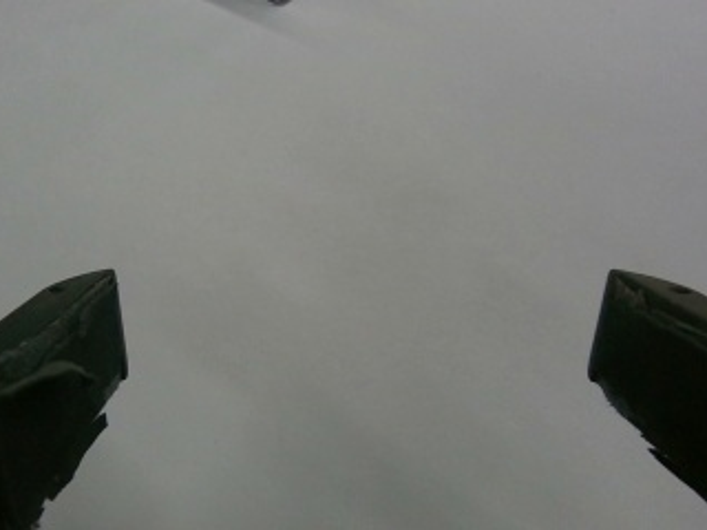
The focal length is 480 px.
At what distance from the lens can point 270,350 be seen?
0.183 metres

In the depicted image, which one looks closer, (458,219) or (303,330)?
(303,330)

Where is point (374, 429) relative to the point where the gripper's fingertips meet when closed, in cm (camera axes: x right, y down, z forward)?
(0.8, 5.2, 5.8)

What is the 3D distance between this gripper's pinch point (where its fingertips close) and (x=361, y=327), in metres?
0.079

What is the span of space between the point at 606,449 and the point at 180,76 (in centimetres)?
26.3

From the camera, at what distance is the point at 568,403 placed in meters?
0.181

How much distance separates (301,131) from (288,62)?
0.177 feet

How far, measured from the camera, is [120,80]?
25.5cm

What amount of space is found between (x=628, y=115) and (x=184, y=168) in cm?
22.5

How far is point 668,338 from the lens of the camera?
0.075m

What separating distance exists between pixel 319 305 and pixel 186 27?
0.661 feet

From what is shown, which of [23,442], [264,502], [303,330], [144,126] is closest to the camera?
[23,442]

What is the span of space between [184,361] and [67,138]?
141 mm

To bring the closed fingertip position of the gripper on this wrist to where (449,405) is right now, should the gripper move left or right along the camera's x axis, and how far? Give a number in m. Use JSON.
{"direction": "right", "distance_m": 0.036}

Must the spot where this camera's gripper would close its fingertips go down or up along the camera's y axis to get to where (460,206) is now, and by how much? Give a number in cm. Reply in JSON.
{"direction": "up", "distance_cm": 3.3}

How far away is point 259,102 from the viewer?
0.821ft

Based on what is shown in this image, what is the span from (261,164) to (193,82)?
0.073 metres

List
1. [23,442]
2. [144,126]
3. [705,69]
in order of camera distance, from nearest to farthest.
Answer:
[23,442]
[144,126]
[705,69]

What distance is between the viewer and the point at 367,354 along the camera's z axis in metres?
0.184

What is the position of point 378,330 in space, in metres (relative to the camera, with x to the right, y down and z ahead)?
(0.009, 0.025, 0.189)

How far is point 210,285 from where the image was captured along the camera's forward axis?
0.195 meters

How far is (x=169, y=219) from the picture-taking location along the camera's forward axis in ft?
0.690

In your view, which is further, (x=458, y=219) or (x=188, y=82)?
(x=188, y=82)

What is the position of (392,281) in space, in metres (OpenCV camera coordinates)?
(0.015, 0.007, 0.200)

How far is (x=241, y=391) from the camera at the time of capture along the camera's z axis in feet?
0.572

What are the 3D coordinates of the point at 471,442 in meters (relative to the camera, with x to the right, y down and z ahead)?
(0.041, 0.062, 0.171)
